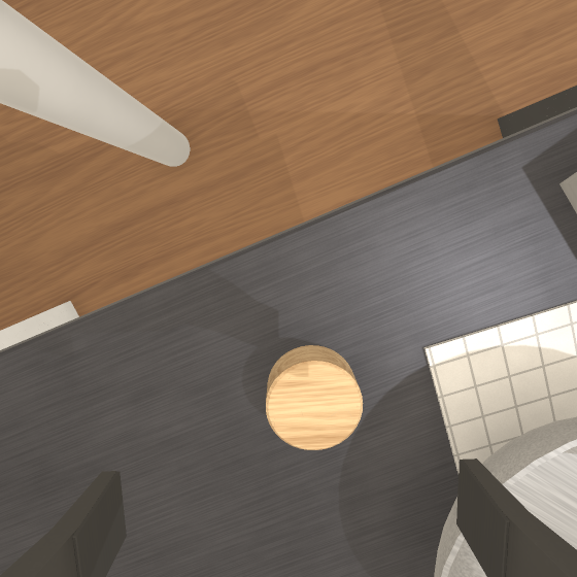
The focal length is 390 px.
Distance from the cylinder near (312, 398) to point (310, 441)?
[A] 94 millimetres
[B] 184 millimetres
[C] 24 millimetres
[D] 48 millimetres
[C] 24 millimetres
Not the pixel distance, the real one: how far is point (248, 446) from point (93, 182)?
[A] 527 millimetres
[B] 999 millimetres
[B] 999 millimetres
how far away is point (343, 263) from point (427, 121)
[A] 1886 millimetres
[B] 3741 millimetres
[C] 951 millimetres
[C] 951 millimetres
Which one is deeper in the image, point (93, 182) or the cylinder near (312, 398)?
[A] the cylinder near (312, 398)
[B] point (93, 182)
[B] point (93, 182)
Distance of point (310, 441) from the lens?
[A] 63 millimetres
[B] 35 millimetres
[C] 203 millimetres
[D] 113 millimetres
[C] 203 millimetres
